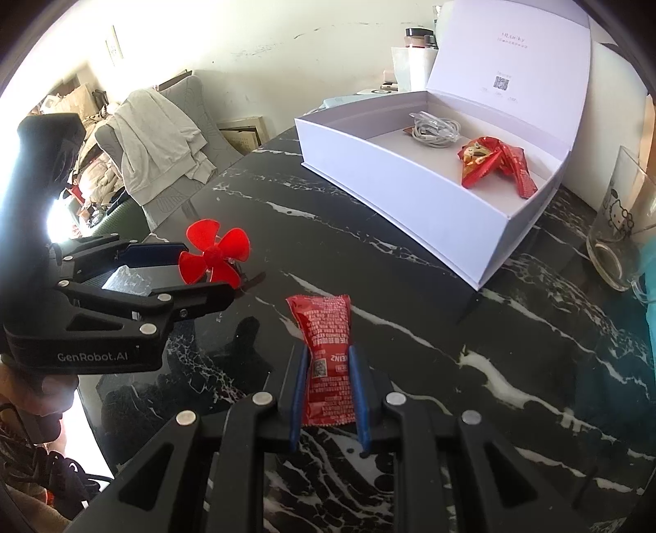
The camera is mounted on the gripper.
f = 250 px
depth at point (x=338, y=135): 17.6 cm.
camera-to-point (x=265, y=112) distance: 72.8 cm.
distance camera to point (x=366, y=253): 17.4 cm.
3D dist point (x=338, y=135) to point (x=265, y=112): 77.4 cm.
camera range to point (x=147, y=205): 64.8 cm.
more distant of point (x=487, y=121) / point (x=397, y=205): Point (x=487, y=121).
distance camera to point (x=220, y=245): 15.9 cm.
